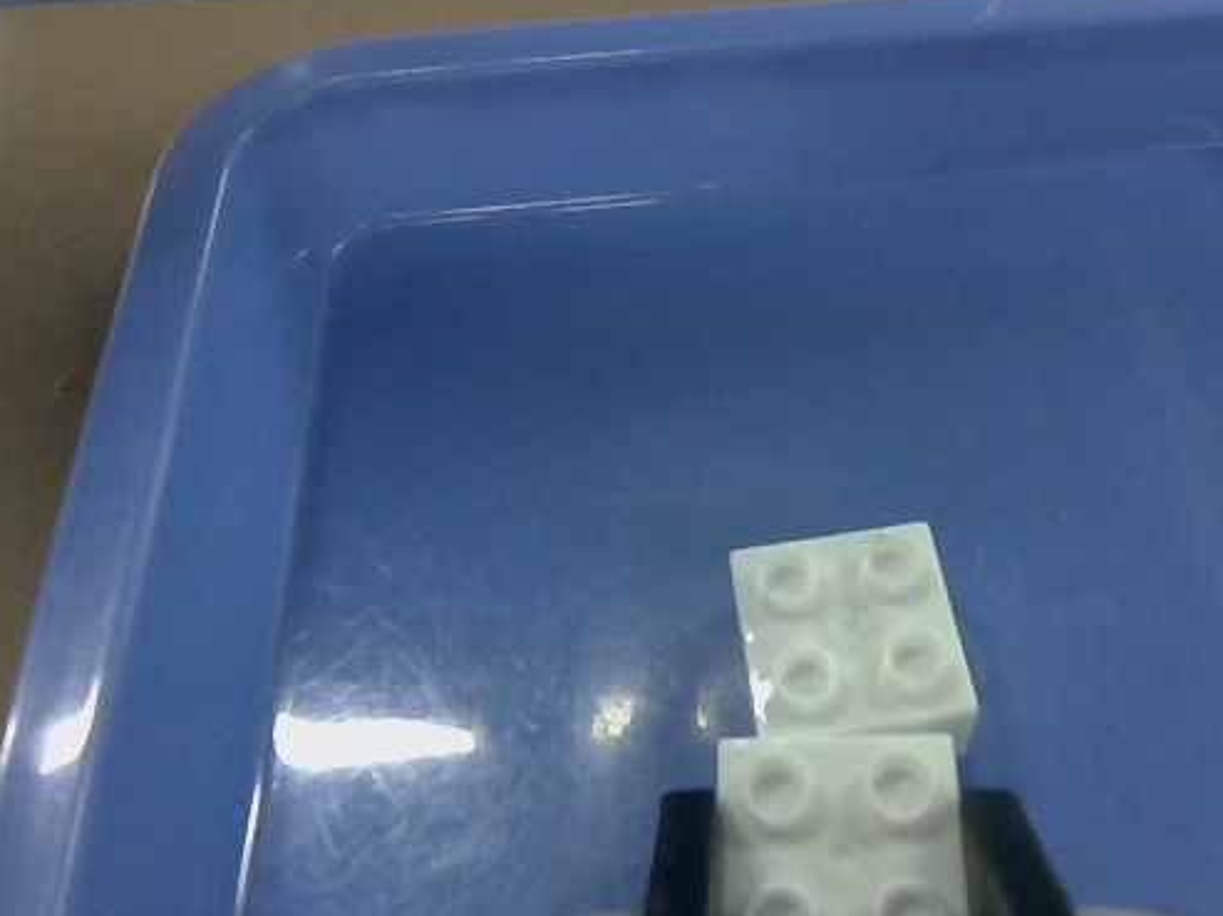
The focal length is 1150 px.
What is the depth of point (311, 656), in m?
0.194
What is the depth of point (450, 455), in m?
0.216
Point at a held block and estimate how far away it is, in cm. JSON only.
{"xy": [837, 872], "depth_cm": 14.5}
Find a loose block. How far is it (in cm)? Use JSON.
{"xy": [854, 631], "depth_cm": 17.2}
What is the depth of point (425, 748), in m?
0.184
